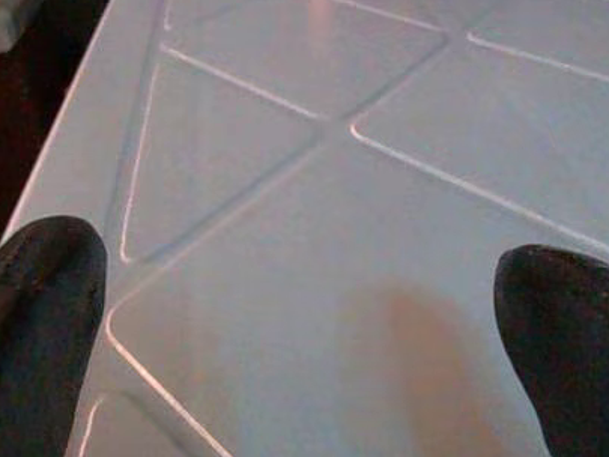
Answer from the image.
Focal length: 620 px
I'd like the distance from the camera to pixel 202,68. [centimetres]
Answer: ~23.8 cm
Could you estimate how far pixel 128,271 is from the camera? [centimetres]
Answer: ~14.3 cm
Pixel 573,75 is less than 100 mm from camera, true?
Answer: No
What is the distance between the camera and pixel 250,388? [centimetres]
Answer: ~11.9 cm
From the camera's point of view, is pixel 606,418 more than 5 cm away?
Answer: Yes
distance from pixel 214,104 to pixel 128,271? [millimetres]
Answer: ~89 mm
